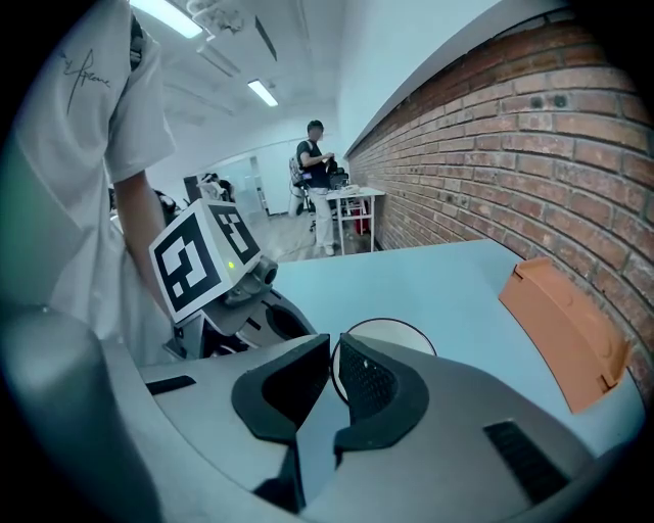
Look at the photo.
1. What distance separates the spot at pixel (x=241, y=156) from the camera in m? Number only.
3.178
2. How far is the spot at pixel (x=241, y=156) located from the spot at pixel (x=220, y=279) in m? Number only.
4.774
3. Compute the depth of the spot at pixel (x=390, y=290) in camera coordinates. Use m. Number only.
0.284
